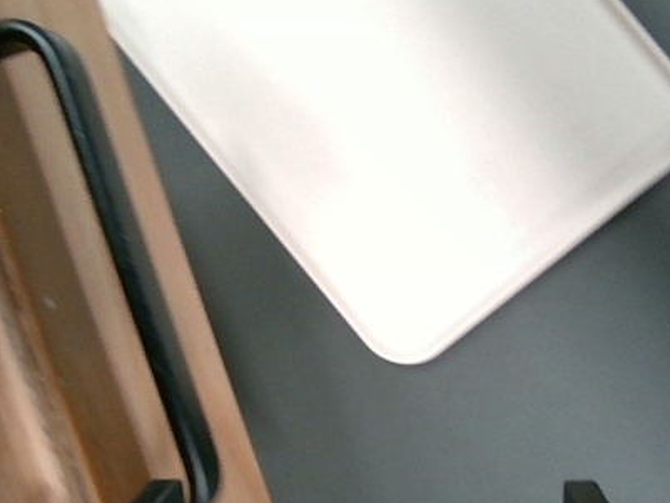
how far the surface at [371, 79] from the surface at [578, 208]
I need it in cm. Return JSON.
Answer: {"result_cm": 16.3}
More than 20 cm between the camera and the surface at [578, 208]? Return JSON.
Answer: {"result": true}
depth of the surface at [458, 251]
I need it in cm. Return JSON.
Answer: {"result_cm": 43.4}
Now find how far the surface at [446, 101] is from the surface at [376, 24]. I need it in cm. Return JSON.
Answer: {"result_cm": 7.0}
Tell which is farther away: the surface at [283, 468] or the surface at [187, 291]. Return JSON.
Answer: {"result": "surface at [283, 468]"}
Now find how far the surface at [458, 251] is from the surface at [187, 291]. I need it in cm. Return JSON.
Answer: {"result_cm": 20.9}
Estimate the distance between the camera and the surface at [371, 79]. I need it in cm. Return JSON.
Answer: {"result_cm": 43.8}
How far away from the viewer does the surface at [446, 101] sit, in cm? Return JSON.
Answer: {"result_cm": 42.7}
